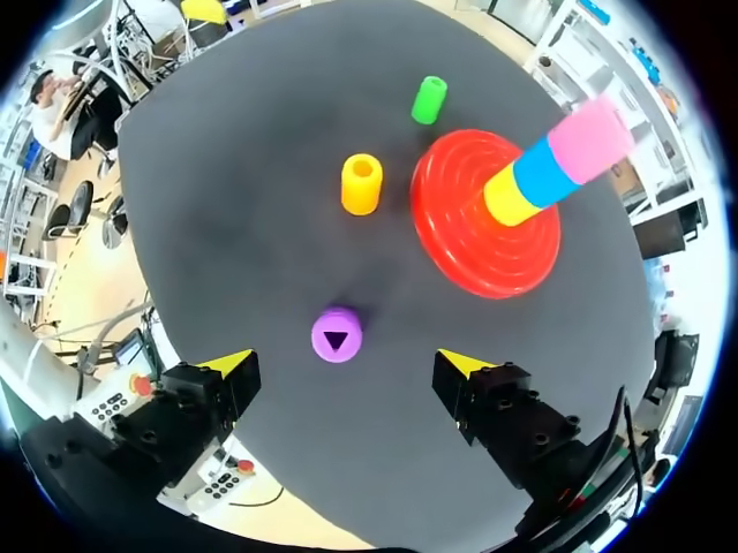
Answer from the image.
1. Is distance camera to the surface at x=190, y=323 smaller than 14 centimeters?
Nope
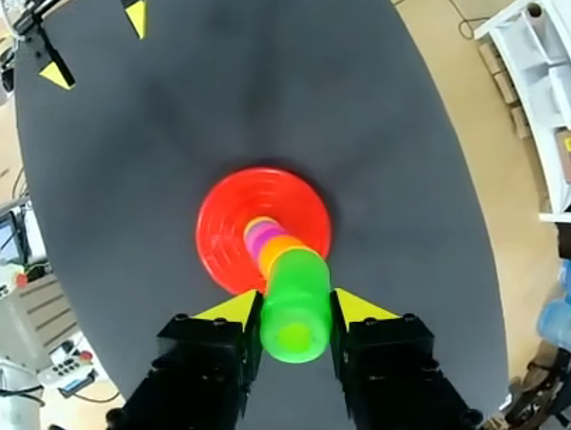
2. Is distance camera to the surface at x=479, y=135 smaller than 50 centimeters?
Nope
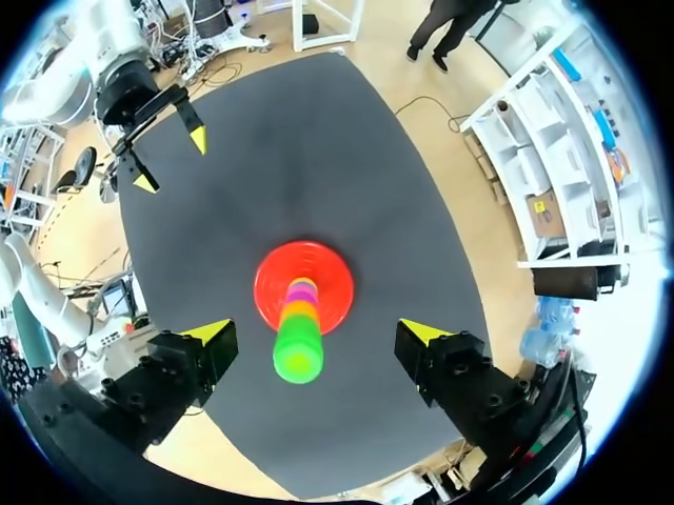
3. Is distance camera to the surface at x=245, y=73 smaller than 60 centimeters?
Nope
